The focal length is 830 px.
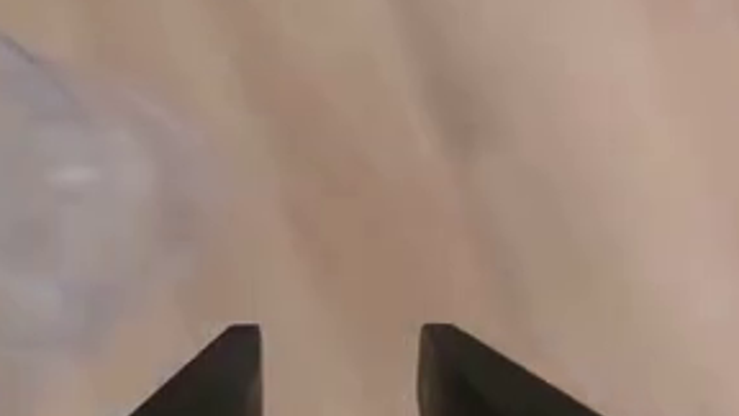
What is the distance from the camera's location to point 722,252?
0.25m

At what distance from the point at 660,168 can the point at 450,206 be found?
0.255ft

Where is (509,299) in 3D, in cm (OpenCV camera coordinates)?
(4.1, 2.7, 25.3)

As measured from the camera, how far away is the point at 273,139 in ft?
0.69

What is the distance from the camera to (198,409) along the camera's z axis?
0.08 meters

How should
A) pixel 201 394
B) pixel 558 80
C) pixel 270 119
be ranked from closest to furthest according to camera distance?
pixel 201 394 < pixel 270 119 < pixel 558 80

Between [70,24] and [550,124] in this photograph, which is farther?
[550,124]

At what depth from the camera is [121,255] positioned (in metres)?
0.21

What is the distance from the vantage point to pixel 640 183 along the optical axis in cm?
25.2

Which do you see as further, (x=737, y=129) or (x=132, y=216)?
(x=737, y=129)

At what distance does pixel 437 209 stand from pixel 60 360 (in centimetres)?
10.7

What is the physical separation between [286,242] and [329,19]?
0.06 metres

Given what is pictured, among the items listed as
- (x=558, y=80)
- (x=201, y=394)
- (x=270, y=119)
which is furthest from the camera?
(x=558, y=80)

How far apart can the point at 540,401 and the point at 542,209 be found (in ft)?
0.57

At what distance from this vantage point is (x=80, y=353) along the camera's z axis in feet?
0.70

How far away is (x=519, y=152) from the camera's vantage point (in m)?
0.25

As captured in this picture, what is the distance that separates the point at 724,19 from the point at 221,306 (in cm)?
16.4

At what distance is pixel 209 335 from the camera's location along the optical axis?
0.696 ft

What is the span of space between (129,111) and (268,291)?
5.9 cm

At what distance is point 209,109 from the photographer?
210 mm

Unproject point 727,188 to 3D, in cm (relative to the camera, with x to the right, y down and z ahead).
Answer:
(10.2, -0.5, 25.2)

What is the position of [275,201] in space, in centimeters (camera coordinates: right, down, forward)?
(-2.4, -0.2, 21.0)

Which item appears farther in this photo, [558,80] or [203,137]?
[558,80]
